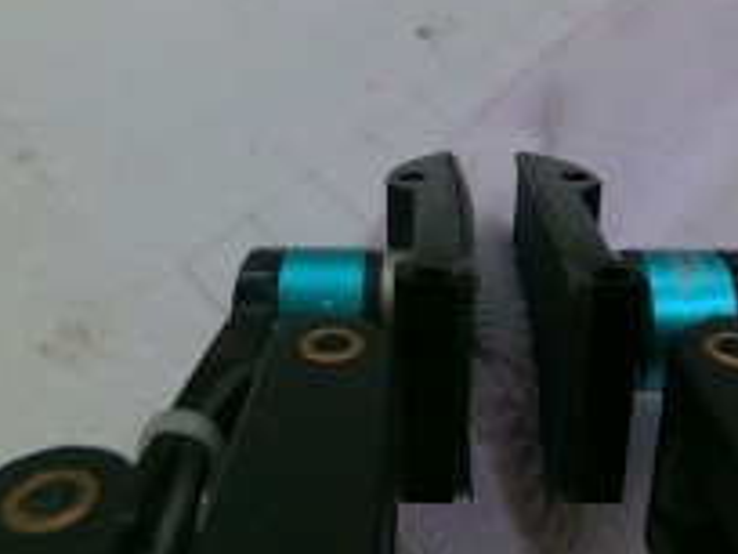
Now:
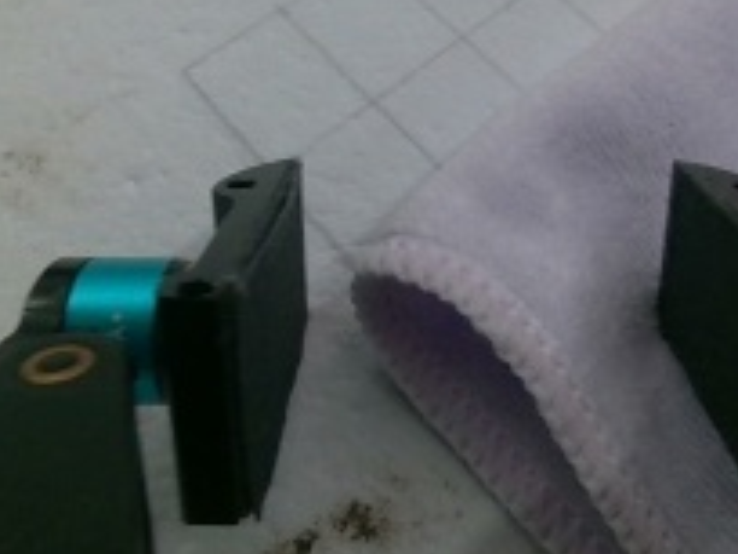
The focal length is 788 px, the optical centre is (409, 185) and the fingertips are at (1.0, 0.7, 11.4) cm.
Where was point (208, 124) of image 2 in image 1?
[199, 302]
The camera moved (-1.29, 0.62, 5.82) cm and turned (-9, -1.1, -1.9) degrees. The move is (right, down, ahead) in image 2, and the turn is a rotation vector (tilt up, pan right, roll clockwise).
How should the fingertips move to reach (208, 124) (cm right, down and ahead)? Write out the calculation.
Same point in image 1: (199, 302)
Lens distortion: small
Without the rotation = (199, 302) rotated by (9, 1.1, 1.9) degrees = (216, 170)
Shift in y = 170 - 124 = 46 px
Pixels from centre = 170 - 185 = -15 px
Depth = (focal length · move down - pixels from centre · move ahead) / shift = (788 · 0.62 - (-15) · 5.82) / 46 = (488.56 - (-87.3)) / 46 = 575.86 / 46 = 12.5 cm
Right of the camera = (x - centre x) · depth / focal length = (208 - 409) · 12.5 / 788 = -3.2 cm
Down from the camera = (y - centre y) · depth / focal length = (124 - 185) · 12.5 / 788 = -1.0 cm
Offset = (right, down, depth) - fingertips = (-3.2, -1.0, 12.5) - (1.0, 0.7, 11.4) = (-4.2, -1.7, 1.1) cm
Would the fingertips close on that exact spot? no
